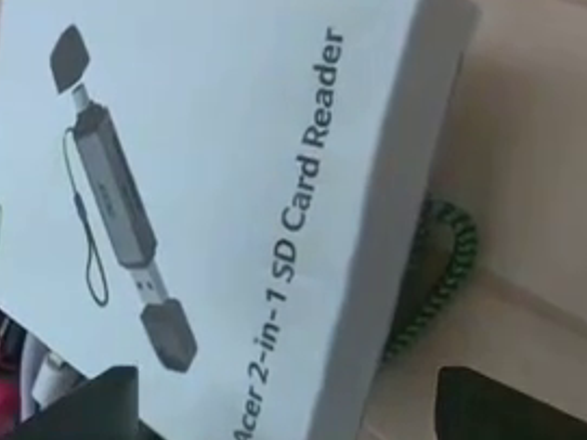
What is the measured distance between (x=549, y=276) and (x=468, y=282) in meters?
0.014

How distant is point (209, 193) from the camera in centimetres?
12.1

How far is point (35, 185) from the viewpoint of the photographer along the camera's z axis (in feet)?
0.513

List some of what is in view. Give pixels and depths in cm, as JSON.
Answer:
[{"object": "white card-reader box", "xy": [204, 202], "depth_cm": 12.1}]

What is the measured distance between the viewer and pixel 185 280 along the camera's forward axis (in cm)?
12.4

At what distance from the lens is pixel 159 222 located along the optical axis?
0.422 ft

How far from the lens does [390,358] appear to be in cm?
13.6

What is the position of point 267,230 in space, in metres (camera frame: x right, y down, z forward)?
(-0.004, 0.002, 0.113)

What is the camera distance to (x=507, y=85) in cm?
12.5

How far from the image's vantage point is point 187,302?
12.4 centimetres

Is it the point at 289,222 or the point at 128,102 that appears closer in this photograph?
the point at 289,222

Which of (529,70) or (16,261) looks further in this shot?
(16,261)

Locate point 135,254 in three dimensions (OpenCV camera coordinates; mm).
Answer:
(-30, 7, 133)

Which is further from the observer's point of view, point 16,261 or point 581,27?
point 16,261

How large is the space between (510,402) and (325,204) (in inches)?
1.46

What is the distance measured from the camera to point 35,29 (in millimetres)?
157
